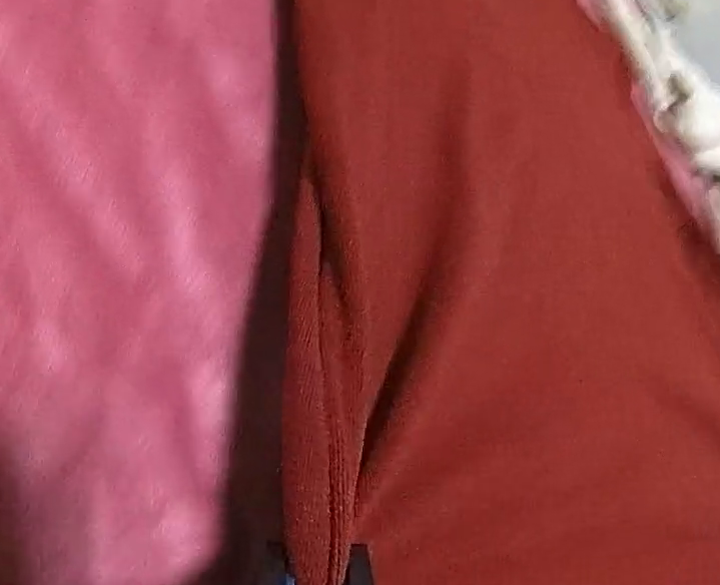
i need the depth for the point at <88, 124>
In millimeters, please. Answer: 123 mm.
The point at <232, 200> is how far from the camera in millimeters? Answer: 136 mm.
More than 50 mm between the camera and the point at <109, 317>? Answer: Yes.
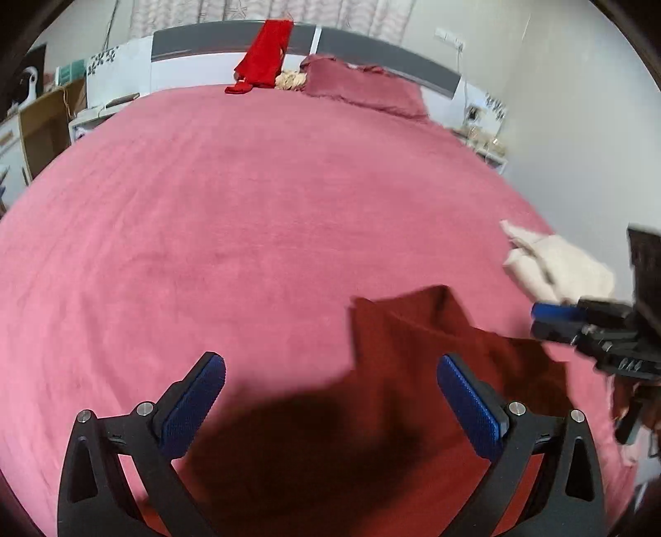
i need the depth for the point at <222, 217>
In millimeters, please. Answer: 317 mm.
The point at <250, 152> is how far from the camera in millimeters? Answer: 478 mm.
More than 1000 mm between the camera and the point at <494, 198>? Answer: No.
